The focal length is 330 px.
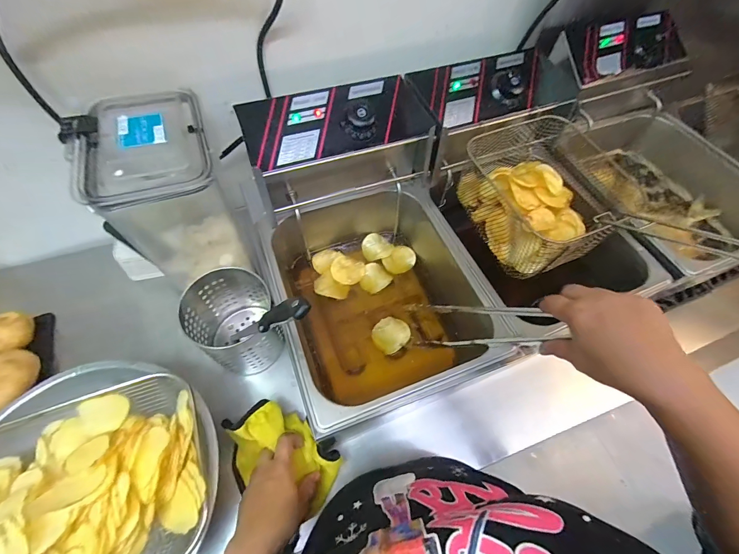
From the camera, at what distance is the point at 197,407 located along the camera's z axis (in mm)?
418

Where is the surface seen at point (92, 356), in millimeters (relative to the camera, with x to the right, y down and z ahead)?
(-642, 184, 773)

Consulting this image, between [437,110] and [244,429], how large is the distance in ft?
1.72

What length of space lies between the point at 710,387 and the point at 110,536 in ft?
1.86

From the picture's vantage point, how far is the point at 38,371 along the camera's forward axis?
49.4 cm

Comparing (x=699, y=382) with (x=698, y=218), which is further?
(x=698, y=218)

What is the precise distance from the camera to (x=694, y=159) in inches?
27.19

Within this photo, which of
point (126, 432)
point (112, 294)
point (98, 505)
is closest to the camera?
point (98, 505)

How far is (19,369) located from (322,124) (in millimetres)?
555

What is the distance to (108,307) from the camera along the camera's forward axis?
82.1 cm

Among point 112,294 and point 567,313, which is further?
point 112,294

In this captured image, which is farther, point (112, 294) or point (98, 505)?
point (112, 294)

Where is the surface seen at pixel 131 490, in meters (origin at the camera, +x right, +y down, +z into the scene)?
(-0.257, 0.231, 0.361)

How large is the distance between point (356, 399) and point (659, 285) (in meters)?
0.47

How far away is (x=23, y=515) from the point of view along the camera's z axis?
1.060 feet

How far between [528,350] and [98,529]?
50.9 centimetres

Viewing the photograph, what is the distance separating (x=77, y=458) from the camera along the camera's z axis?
363 millimetres

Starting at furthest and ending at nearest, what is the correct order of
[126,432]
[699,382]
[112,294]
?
[112,294]
[126,432]
[699,382]

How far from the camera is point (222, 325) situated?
55.6 centimetres

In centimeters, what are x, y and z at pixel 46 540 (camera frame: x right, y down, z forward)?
(-31.9, 26.0, 32.9)

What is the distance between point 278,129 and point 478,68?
12.52 inches

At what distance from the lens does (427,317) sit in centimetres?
54.4

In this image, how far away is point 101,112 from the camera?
38.5 centimetres
